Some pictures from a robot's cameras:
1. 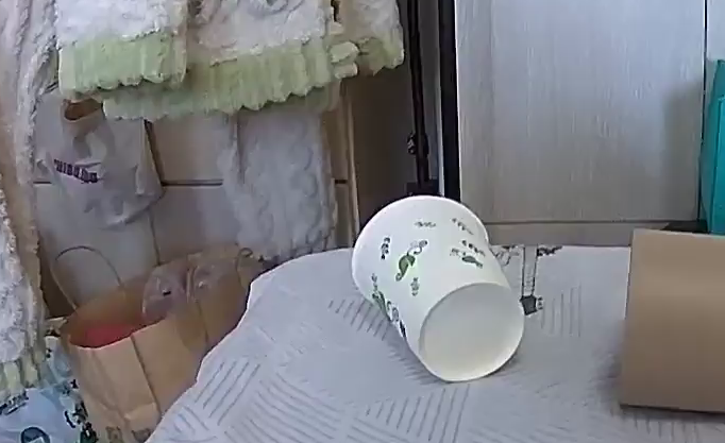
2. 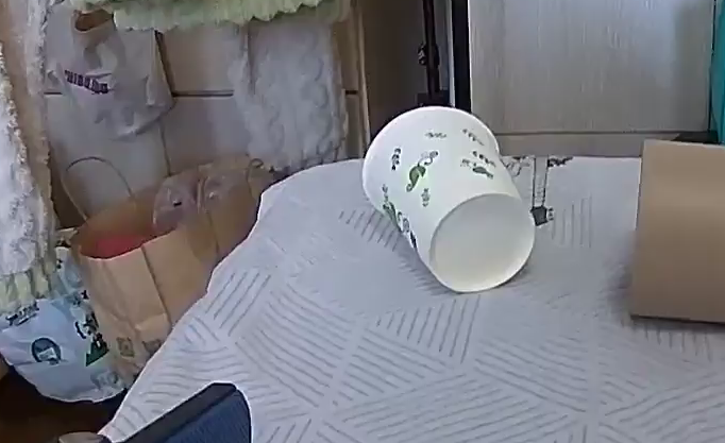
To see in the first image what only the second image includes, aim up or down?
Down.
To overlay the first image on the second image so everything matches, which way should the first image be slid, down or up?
Up.
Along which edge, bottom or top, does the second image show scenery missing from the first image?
Bottom.
